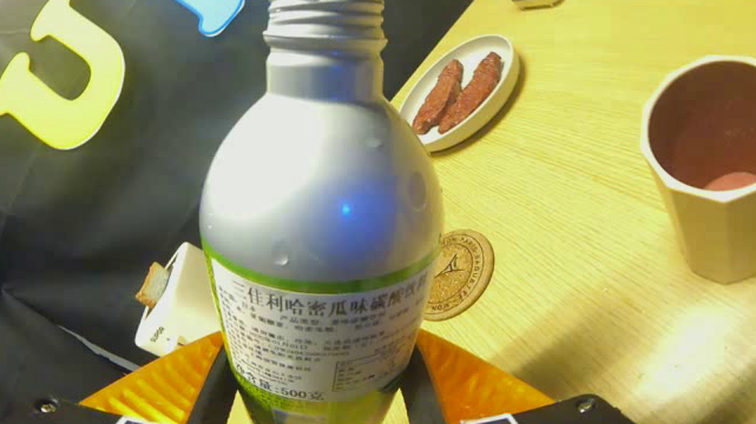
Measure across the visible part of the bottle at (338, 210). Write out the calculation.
Actual size: about 5.8 cm
Opposite edges: (202, 245), (439, 185)
Size in the image = sqrt((439 - 202)^2 + (245 - 185)^2) = 244 px
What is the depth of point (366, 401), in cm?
10.5
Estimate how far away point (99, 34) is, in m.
0.625
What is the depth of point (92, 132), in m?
0.671
